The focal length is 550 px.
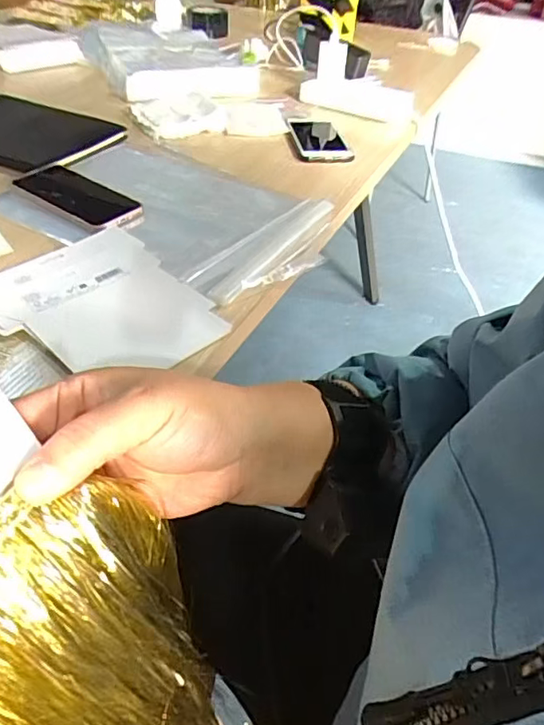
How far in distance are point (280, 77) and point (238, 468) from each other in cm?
103.2

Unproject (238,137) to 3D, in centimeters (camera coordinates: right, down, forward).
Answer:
(-5.0, -34.2, 83.6)

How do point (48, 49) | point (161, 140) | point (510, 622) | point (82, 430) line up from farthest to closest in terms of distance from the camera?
point (48, 49)
point (161, 140)
point (82, 430)
point (510, 622)

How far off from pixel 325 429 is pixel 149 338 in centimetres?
23.4

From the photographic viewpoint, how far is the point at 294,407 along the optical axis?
293 millimetres

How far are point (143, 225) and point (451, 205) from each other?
2119mm

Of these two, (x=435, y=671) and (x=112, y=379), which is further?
(x=112, y=379)

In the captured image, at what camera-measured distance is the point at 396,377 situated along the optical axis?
1.079ft

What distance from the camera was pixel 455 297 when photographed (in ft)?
6.370

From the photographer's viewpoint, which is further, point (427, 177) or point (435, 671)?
point (427, 177)

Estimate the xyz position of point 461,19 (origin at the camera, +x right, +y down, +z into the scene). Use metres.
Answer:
(0.695, -1.256, 2.025)

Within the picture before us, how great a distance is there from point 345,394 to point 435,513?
0.361 ft

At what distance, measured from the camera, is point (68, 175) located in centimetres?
67.9

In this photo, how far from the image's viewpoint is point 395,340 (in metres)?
1.754

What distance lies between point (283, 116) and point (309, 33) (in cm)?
47.1

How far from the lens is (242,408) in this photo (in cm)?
26.7

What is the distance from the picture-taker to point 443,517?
21.8 centimetres

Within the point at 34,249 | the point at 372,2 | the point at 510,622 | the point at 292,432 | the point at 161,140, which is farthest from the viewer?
the point at 372,2

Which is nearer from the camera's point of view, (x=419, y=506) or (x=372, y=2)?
(x=419, y=506)

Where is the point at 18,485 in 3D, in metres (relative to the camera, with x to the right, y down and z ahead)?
(-0.094, 0.046, 0.204)

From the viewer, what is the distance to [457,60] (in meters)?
1.268

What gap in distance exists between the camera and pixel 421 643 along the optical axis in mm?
184

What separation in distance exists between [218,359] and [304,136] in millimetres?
697
